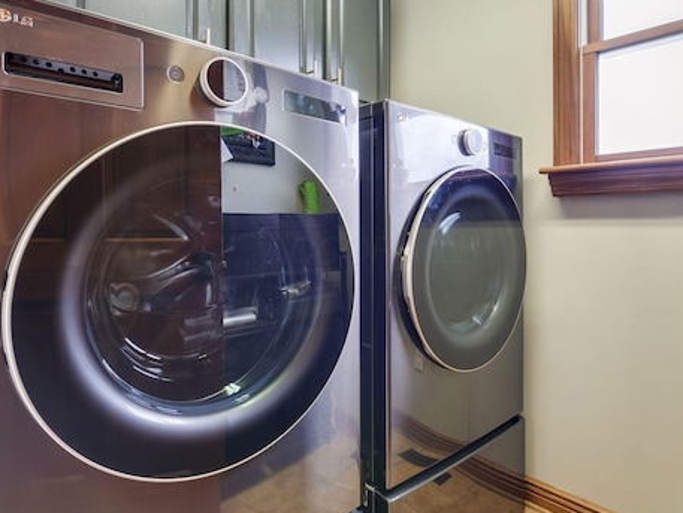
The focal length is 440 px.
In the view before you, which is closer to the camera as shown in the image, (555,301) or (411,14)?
(555,301)

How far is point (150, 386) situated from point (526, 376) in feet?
4.09

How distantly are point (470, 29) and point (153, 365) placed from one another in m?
1.60

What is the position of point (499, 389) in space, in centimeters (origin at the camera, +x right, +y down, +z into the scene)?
(51, 42, 137)

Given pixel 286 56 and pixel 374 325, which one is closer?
pixel 374 325

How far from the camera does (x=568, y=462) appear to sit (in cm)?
141

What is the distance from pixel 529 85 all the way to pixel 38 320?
1.52m

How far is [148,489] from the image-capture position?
744 millimetres

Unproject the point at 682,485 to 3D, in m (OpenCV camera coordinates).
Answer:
(0.98, 0.66, 1.18)

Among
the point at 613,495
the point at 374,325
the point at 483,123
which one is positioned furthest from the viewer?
the point at 483,123

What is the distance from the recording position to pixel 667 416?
1202 millimetres

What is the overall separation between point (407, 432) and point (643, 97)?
1.23 meters

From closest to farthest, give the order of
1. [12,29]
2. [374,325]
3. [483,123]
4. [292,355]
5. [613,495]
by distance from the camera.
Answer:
1. [12,29]
2. [292,355]
3. [374,325]
4. [613,495]
5. [483,123]

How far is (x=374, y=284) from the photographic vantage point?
3.51 feet

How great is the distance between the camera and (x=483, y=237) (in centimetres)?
128

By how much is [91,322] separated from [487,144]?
1097 mm

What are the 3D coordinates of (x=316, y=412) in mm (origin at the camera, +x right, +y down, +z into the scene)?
(-48, 321, 924)

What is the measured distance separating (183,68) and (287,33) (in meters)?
0.75

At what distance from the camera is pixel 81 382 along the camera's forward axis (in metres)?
0.67

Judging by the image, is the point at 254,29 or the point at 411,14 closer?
the point at 254,29

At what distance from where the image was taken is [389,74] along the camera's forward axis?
5.86ft

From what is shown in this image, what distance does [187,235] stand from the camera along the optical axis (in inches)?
30.2

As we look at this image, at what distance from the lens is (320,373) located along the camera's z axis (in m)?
0.92
